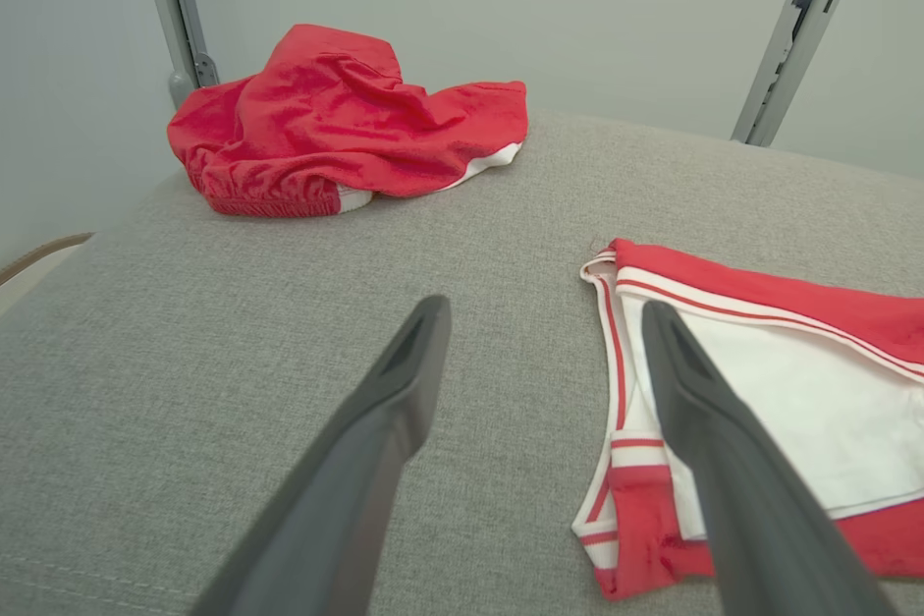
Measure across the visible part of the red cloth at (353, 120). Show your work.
True span ≈ 26.7 cm
Opposite edges: (172, 120), (526, 120)
Apparent span = 526 − 172 = 354 px
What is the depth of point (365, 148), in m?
0.304
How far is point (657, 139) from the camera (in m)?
0.468
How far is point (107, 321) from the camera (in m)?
0.231
